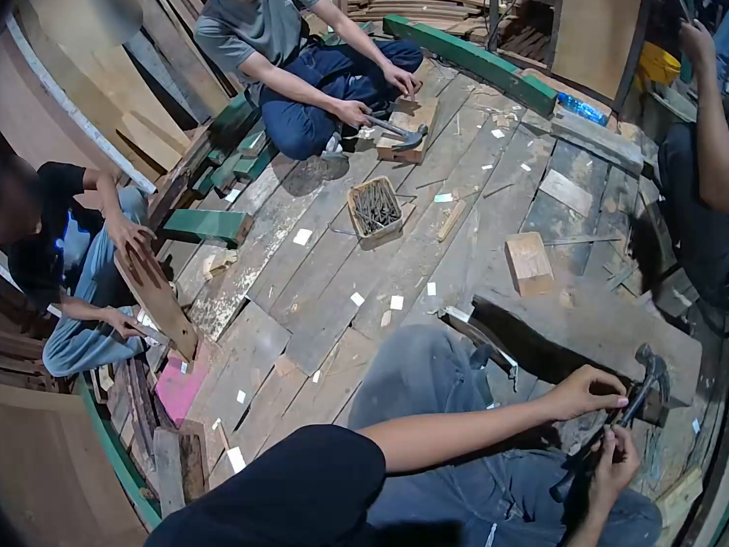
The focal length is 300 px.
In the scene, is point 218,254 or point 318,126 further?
point 218,254

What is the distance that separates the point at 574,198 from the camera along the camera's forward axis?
0.682 meters

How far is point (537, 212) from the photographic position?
69.8 centimetres

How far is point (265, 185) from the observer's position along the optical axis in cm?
103.1

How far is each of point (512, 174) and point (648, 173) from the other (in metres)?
0.570

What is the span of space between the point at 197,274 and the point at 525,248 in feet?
3.268

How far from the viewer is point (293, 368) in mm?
694

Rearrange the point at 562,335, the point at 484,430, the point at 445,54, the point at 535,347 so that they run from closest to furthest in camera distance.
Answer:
the point at 484,430 < the point at 562,335 < the point at 535,347 < the point at 445,54

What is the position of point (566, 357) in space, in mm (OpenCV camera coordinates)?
(374, 160, 451)

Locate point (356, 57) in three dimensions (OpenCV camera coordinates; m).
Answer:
(-0.048, -0.812, 0.916)

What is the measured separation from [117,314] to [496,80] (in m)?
1.580

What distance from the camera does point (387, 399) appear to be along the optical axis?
389 millimetres

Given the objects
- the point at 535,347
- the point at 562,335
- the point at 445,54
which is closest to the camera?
the point at 562,335

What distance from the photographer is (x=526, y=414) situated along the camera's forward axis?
0.986 feet

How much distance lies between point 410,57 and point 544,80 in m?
0.586

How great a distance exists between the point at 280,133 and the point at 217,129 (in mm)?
531

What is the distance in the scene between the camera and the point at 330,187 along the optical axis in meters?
0.921

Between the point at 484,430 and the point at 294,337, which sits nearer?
the point at 484,430

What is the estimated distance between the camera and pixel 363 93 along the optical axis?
0.940m

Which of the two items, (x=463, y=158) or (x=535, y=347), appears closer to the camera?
(x=535, y=347)

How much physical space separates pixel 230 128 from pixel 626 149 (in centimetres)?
151.8

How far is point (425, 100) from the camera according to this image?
926mm

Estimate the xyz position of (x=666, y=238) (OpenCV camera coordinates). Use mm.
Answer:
(908, -101, 549)
